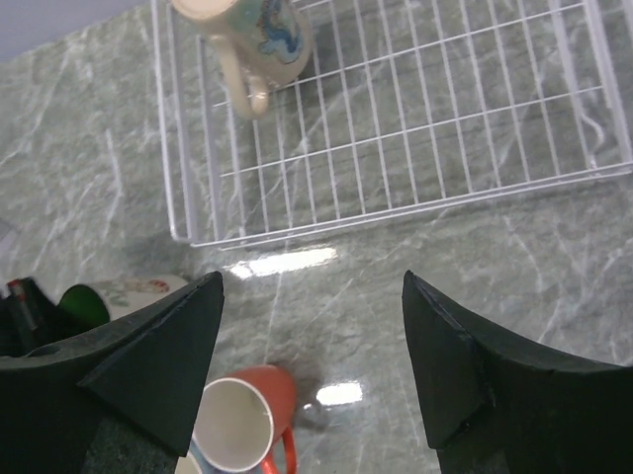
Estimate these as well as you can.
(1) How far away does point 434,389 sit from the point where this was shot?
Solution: 10.3 centimetres.
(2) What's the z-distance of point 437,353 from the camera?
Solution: 10.1 centimetres.
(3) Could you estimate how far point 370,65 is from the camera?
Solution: 45.4 centimetres.
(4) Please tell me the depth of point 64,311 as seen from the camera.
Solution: 38.7 centimetres.
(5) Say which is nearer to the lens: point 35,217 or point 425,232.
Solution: Point 425,232.
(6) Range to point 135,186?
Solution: 51.8 centimetres.
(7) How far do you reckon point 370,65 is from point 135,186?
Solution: 34.1 centimetres.
